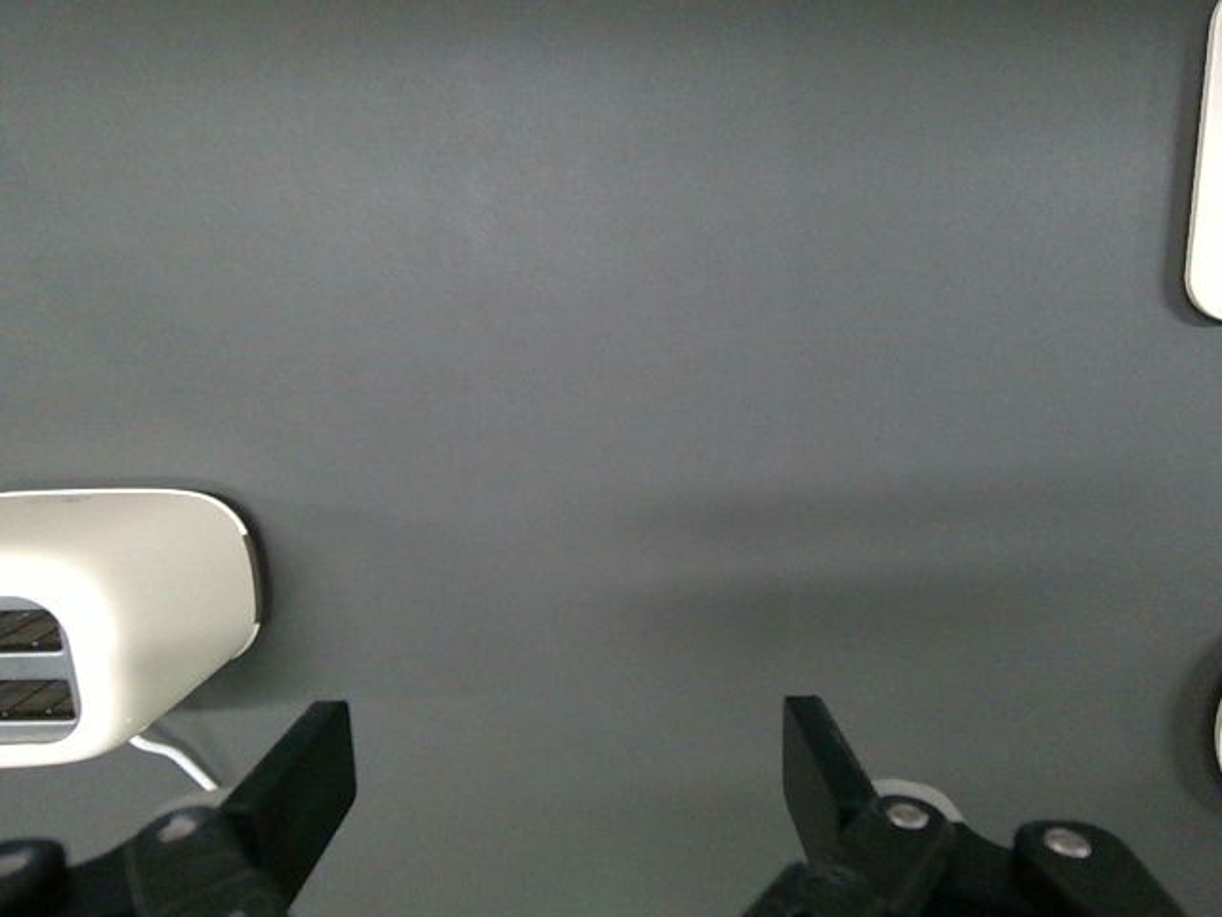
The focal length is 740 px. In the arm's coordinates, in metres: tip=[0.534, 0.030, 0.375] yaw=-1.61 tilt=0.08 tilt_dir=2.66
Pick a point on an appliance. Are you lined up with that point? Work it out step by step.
Appliance: pixel (115, 610)
Going straight down, the gripper lands at: (622, 466)
Offset right in the picture ≈ -0.283 m
Offset up in the picture ≈ -0.054 m
Picture right, in the arm's axes = (cos(yaw), sin(yaw)) = (cos(-1.61), sin(-1.61)) = (-0.039, -0.999)
Picture up, in the arm's axes = (-sin(yaw), cos(yaw)) = (0.999, -0.039)
Move = offset right * picture right + offset up * picture up = -0.283 * (-0.039, -0.999) + (-0.054) * (0.999, -0.039) = (-0.043, 0.285) m
Target = tip + move = (0.534, 0.030) + (-0.043, 0.285) = (0.491, 0.315) m
Distance to move = sqrt((-0.043)^2 + 0.285^2) = 0.288 m
Lined up (within 0.02 m)? 0.288 >= 0.02, so no
